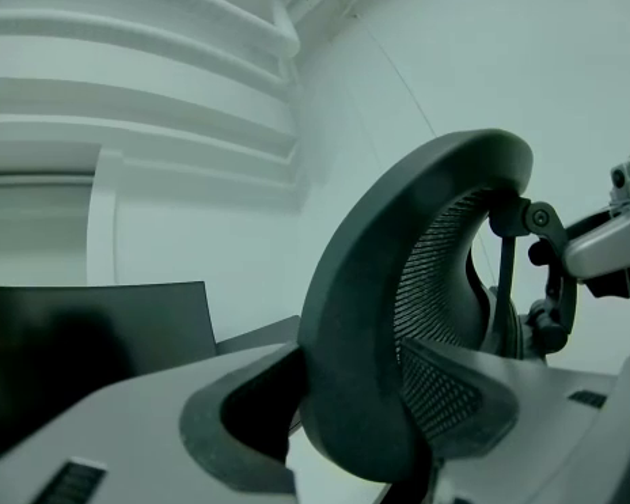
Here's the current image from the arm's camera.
Operator: distance camera the spot at (318, 199)
In cm, please.
Robot: 118.5 centimetres
Operator: Are the camera and the spot at (398, 196) more than 5 centimetres apart? Write 1 for yes and 0 for no.
Robot: 1
Operator: From the camera, how far is the backrest at (360, 299), in cm?
Robot: 9.4 centimetres
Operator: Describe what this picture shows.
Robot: A gripper's two jaws are at a dark, curved, mesh-panelled object that looks like part of a chair, in a white room with pipes along the wall and a dark screen-like panel on the left.
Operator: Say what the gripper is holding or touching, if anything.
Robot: The gripper's jaws are around a dark, curved object with a mesh panel.
Operator: Of the two, the spot at (340, 371) and the spot at (224, 242), which one is farther back?
Robot: The spot at (224, 242)
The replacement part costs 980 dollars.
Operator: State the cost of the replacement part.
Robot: The replacement part costs 980 dollars.
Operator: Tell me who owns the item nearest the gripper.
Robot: Can't tell from the photo.
